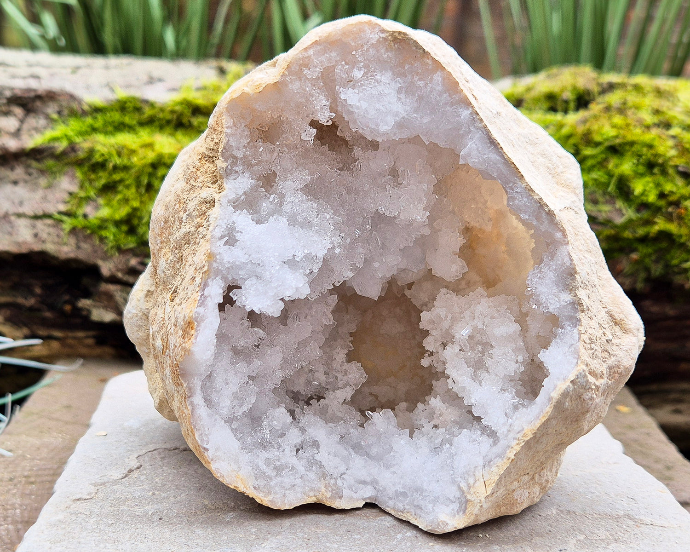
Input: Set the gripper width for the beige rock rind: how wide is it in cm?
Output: It measures about 11.4 centimeters.
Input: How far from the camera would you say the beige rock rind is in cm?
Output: 22.3 centimeters or so.
